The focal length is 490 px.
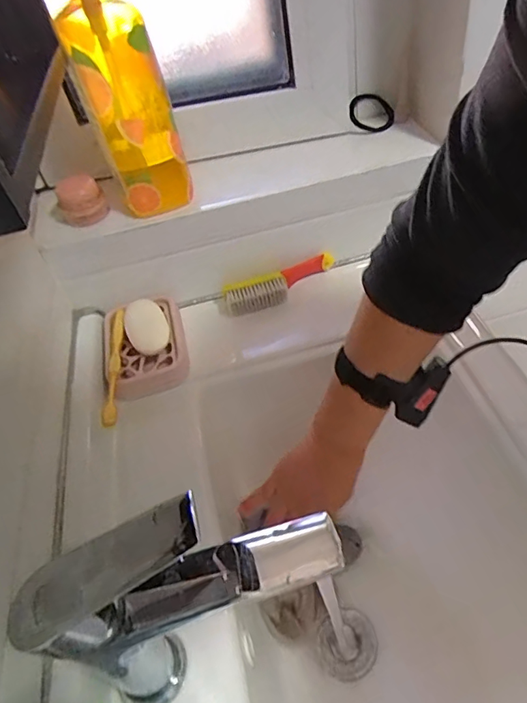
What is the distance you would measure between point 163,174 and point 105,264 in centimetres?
13.0

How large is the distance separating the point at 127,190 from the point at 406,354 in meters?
0.357

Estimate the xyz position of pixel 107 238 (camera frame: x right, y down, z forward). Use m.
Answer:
(-0.179, -0.133, 0.577)

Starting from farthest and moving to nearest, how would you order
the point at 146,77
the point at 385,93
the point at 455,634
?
the point at 385,93 → the point at 146,77 → the point at 455,634

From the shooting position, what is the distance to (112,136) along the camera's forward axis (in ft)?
1.921

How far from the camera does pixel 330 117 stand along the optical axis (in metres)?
0.624

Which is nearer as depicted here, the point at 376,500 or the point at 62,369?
the point at 376,500

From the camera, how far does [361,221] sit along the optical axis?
2.044ft

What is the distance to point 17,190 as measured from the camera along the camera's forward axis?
0.230 m

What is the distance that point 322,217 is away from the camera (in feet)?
2.007

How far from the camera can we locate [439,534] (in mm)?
530

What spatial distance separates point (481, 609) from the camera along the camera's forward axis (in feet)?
1.604

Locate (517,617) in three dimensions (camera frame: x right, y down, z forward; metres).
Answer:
(0.248, 0.257, 0.473)

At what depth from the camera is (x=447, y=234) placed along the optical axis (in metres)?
0.312

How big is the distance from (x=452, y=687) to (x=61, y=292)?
58.4cm

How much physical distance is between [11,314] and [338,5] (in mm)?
536

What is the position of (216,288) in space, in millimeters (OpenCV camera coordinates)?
(-61, -86, 656)

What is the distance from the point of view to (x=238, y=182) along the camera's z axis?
0.662 meters

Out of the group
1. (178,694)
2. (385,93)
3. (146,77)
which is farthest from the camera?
(385,93)

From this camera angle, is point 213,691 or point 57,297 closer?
point 213,691

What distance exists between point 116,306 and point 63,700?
404 millimetres

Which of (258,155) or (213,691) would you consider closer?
(213,691)

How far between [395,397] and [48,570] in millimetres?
303
